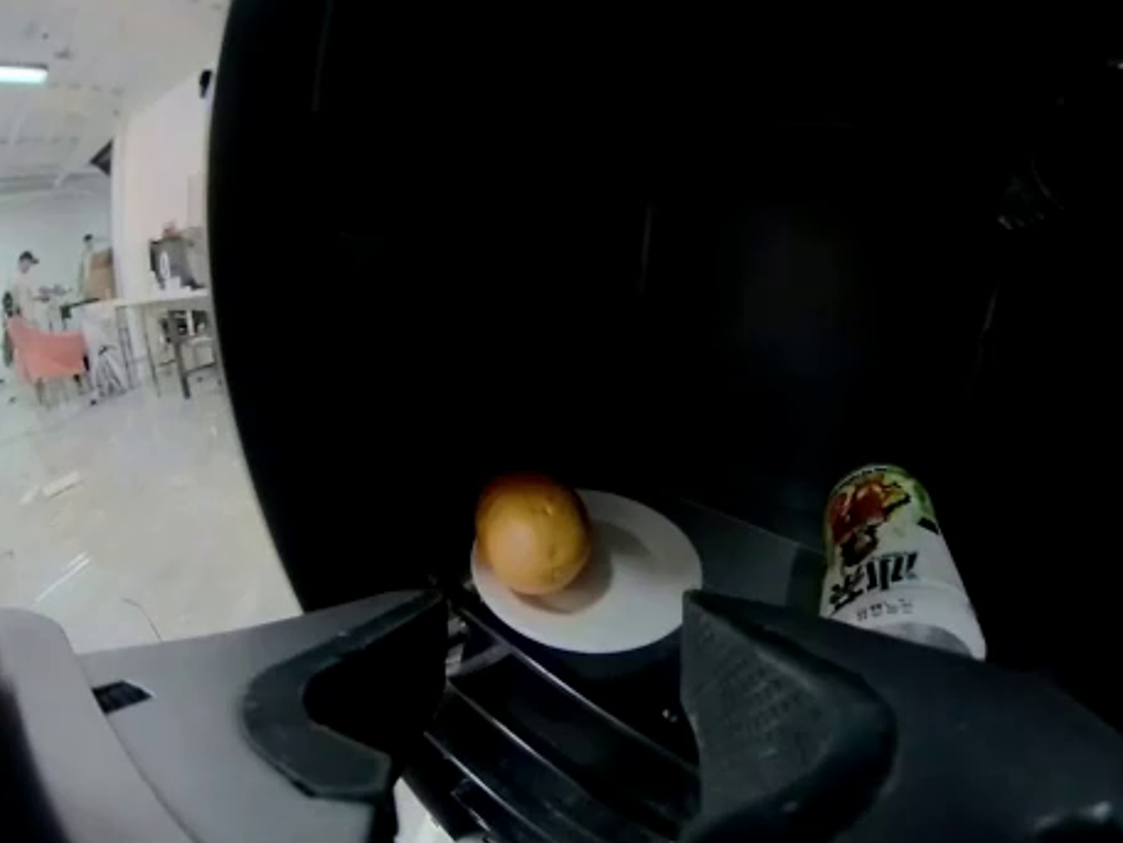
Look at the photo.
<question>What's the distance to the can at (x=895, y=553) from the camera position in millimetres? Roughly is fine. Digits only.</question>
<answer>147</answer>
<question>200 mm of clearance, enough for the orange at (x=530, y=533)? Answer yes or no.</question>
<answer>yes</answer>
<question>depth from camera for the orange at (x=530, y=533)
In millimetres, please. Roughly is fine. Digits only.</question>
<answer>190</answer>
